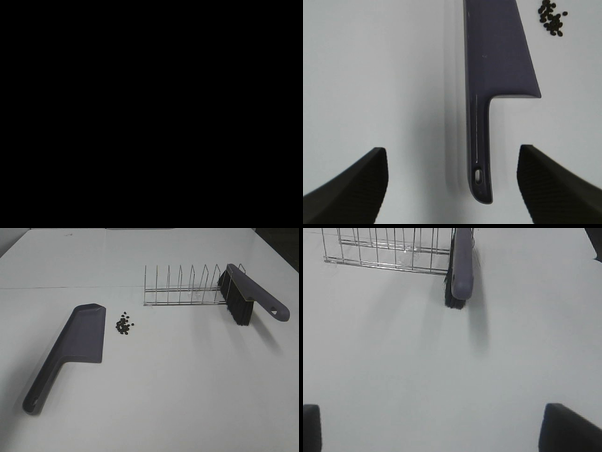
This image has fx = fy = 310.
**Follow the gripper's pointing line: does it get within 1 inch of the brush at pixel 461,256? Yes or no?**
No

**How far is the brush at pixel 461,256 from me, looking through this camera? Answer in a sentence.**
The depth is 17.7 inches.

